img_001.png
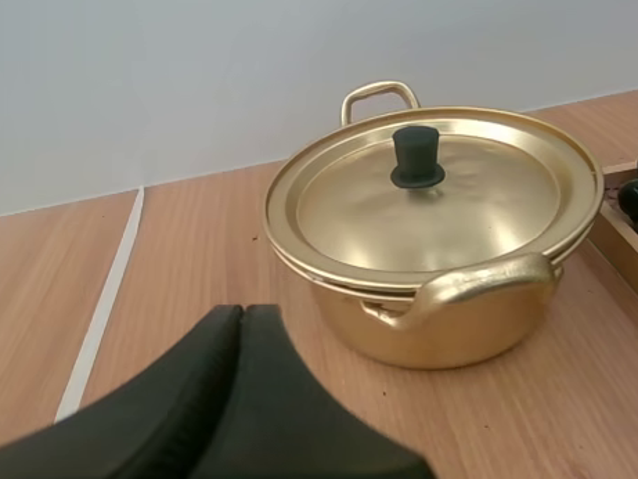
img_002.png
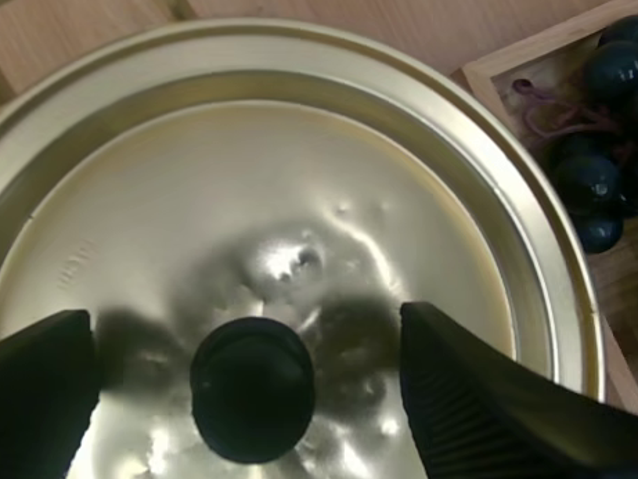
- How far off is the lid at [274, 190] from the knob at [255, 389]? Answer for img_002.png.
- approximately 5.0 centimeters
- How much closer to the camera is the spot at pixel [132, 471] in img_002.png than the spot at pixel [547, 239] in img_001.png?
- 10.5 centimeters
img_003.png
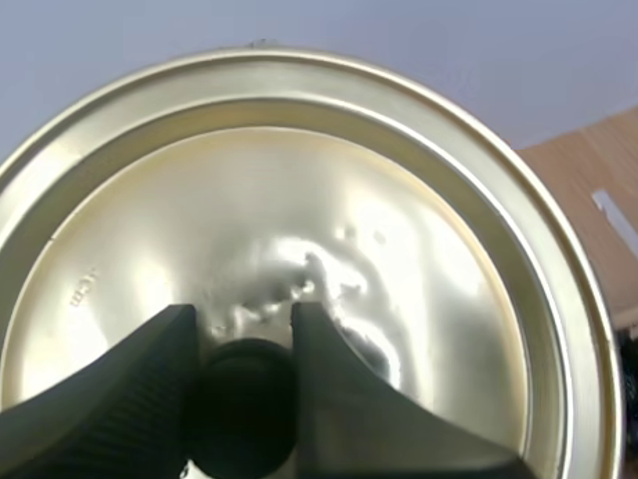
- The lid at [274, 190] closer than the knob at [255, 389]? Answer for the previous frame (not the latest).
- no
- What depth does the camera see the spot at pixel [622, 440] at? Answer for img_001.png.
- approximately 23.0 centimeters
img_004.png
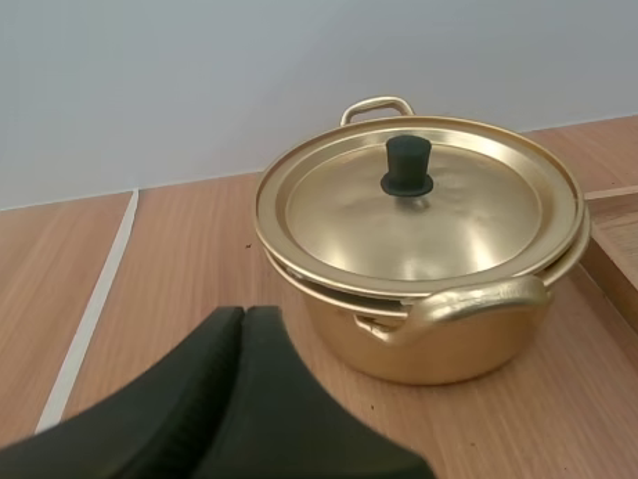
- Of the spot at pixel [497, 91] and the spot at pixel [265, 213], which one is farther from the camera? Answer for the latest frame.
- the spot at pixel [497, 91]
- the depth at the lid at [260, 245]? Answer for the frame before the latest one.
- approximately 15.1 centimeters
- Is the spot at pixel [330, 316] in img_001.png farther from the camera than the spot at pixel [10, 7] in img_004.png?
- no
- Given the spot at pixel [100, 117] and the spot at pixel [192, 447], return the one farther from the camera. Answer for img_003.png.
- the spot at pixel [100, 117]
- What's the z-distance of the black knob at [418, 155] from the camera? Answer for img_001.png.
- approximately 26.8 centimeters
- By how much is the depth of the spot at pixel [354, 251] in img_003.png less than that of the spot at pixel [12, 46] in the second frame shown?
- 4.5 centimeters
